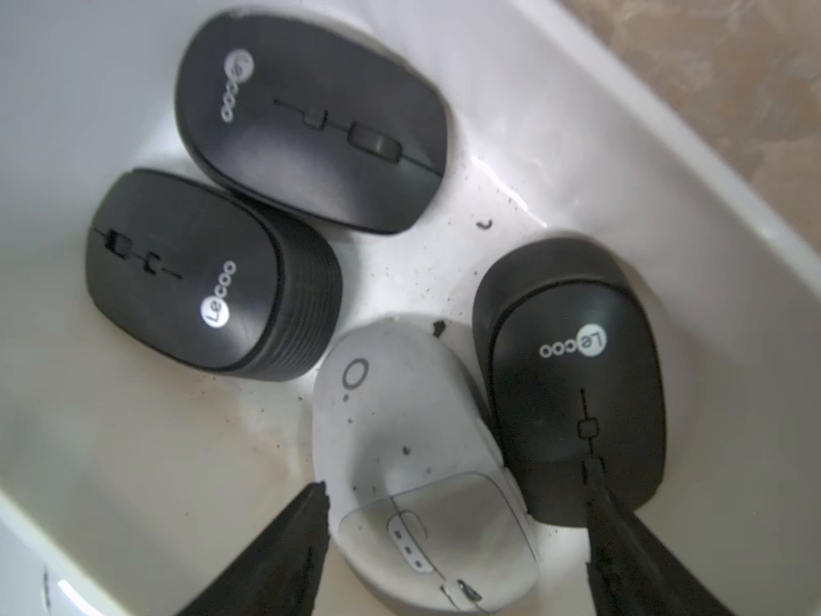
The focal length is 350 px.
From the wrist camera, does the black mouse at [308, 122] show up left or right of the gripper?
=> left
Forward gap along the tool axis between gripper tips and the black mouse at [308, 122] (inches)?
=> approximately 2.5in
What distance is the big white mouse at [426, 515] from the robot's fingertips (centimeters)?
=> approximately 1.4cm
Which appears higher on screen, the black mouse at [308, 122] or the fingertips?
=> the black mouse at [308, 122]
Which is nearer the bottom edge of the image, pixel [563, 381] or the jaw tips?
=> the jaw tips
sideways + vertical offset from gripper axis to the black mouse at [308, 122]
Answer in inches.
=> left by 1.9in and up by 3.5in
